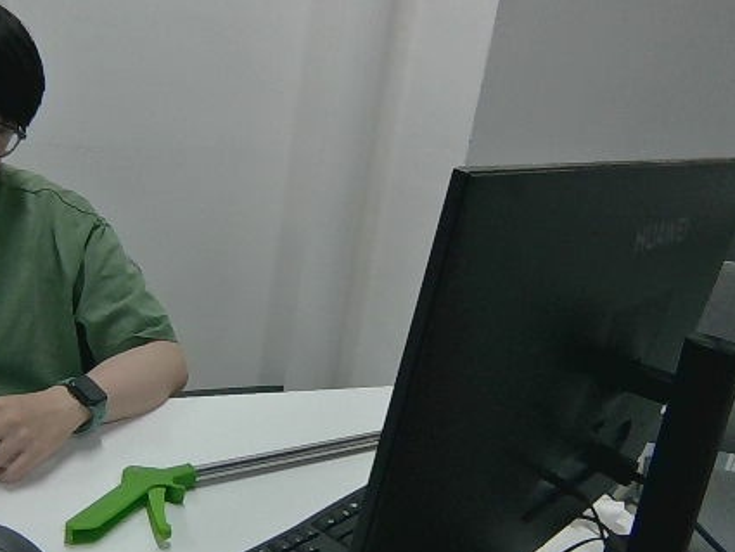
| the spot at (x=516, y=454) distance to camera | 53.0 centimeters. |
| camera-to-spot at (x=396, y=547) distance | 45.9 centimeters. |
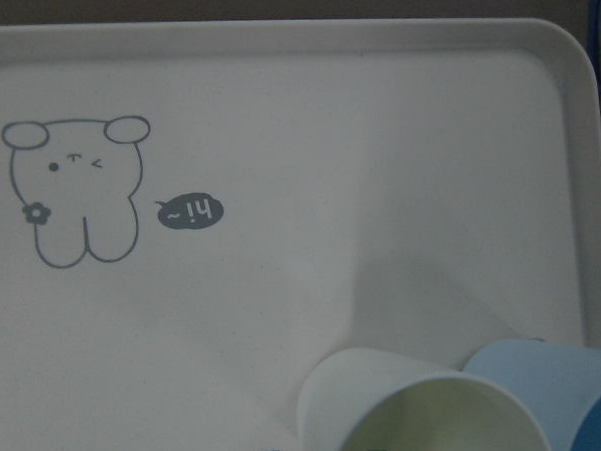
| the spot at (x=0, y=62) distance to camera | 19.3 centimeters. |
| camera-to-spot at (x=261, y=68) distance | 21.7 centimeters. |
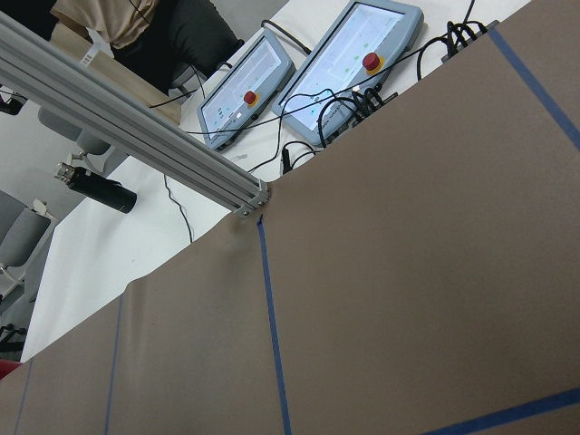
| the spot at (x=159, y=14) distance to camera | 145.5 centimeters. |
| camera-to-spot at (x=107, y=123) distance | 50.5 centimeters. |
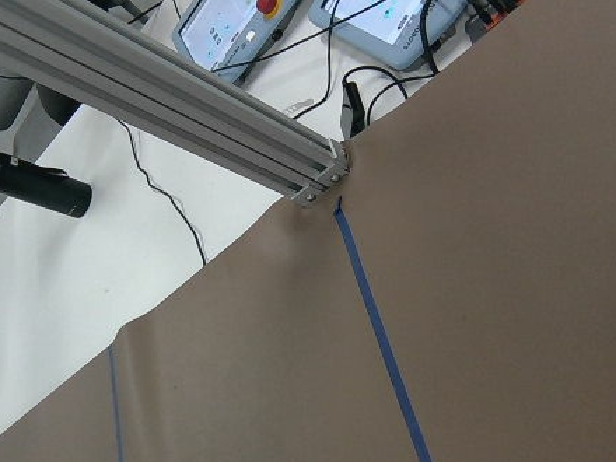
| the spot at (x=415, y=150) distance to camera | 57.8 centimeters. |
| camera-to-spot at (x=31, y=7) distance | 40.8 centimeters. |
